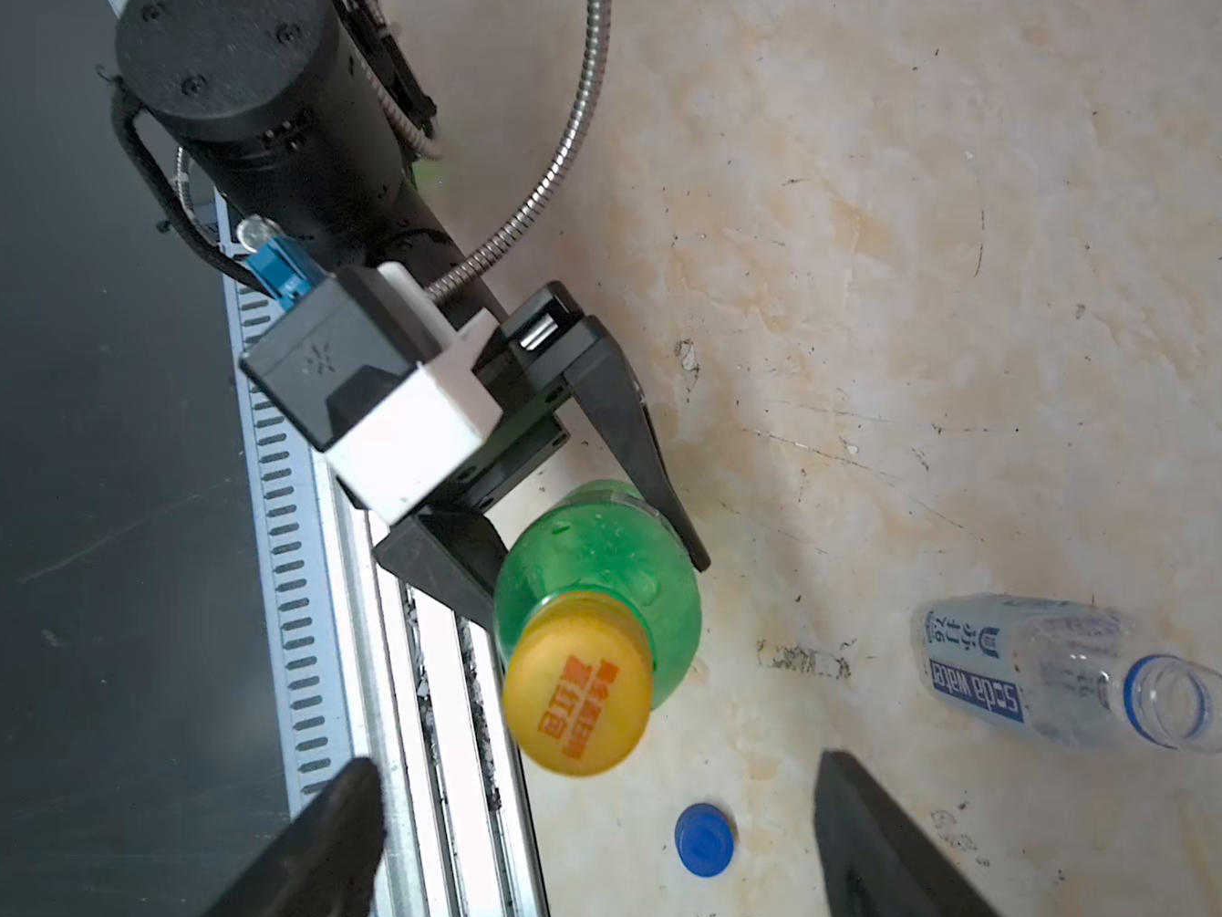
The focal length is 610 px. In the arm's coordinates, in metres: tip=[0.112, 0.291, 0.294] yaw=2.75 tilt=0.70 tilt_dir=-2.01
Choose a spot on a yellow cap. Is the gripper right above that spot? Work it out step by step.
Yellow cap: at (579, 694)
Where the gripper would land: (597, 741)
Gap right in the picture ≈ -0.005 m
Gap up in the picture ≈ 0.010 m
Picture right, in the arm's axes = (cos(yaw), sin(yaw)) = (cos(2.75), sin(2.75)) = (-0.924, 0.382)
Picture up, in the arm's axes = (-sin(yaw), cos(yaw)) = (-0.382, -0.924)
Move = gap right · picture right + gap up · picture up = -0.005 · (-0.924, 0.382) + 0.010 · (-0.382, -0.924) = (0.001, -0.011) m
New position = tip + move = (0.112, 0.291) + (0.001, -0.011) = (0.113, 0.280) m
Length of the move = √(0.001² + (-0.011)²) = 0.011 m
Lined up (within 0.02 m)? 0.011 < 0.02, so yes
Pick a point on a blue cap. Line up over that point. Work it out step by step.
Blue cap: at (702, 840)
Where the gripper would land: (597, 741)
Gap right in the picture ≈ 0.065 m
Gap up in the picture ≈ -0.090 m
Picture right, in the arm's axes = (cos(yaw), sin(yaw)) = (cos(2.75), sin(2.75)) = (-0.924, 0.382)
Picture up, in the arm's axes = (-sin(yaw), cos(yaw)) = (-0.382, -0.924)
Move = gap right · picture right + gap up · picture up = 0.065 · (-0.924, 0.382) + (-0.090) · (-0.382, -0.924) = (-0.026, 0.108) m
New position = tip + move = (0.112, 0.291) + (-0.026, 0.108) = (0.086, 0.399) m
Length of the move = √((-0.026)² + 0.108²) = 0.111 m
Lined up before moving (within 0.02 m)? 0.111 ≥ 0.02, so no
